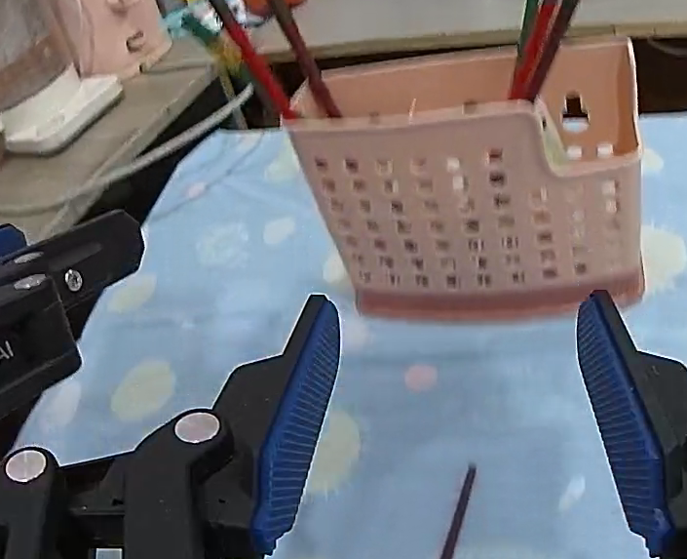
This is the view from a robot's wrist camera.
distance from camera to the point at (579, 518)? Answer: 25.9 centimetres.
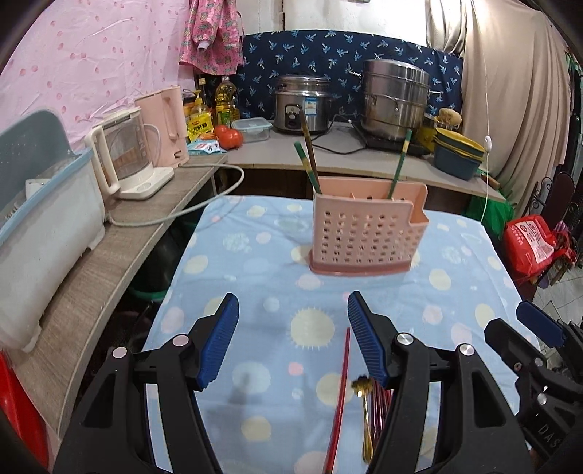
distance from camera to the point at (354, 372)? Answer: 24.1 centimetres.
